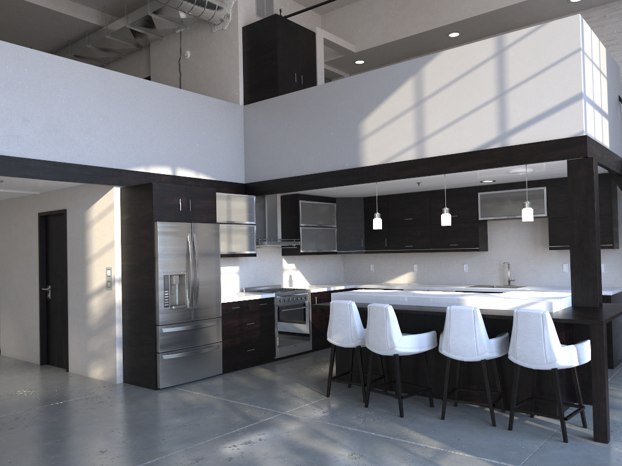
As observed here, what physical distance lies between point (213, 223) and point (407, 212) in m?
3.21

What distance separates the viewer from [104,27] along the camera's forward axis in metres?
8.62

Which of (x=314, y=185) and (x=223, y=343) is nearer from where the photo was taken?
(x=223, y=343)

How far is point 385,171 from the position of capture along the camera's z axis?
239 inches

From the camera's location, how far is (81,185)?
646 centimetres

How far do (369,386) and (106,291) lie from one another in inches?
126

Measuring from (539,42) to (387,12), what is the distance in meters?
3.76

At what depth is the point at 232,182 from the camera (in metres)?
7.35

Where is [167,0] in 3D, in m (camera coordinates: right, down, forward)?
(-1.89, -3.16, 7.08)

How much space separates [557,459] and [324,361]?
12.0ft

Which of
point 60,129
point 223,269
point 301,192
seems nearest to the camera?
point 60,129

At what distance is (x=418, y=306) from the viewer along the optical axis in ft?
16.9

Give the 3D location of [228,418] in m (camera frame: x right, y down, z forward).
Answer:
(-0.71, 1.52, 4.62)

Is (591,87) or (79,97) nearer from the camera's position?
(591,87)

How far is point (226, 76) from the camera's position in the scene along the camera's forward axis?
25.5 ft

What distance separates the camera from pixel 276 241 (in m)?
7.61

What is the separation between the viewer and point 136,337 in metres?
5.86

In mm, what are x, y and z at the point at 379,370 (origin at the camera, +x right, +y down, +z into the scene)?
(686, 1286, 5360)

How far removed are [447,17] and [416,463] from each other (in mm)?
6323

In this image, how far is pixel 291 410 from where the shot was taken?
15.8 feet

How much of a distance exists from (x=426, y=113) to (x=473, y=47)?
0.79 metres

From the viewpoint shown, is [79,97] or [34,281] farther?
[34,281]

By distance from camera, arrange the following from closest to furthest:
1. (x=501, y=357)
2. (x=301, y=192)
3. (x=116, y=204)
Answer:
(x=501, y=357), (x=116, y=204), (x=301, y=192)
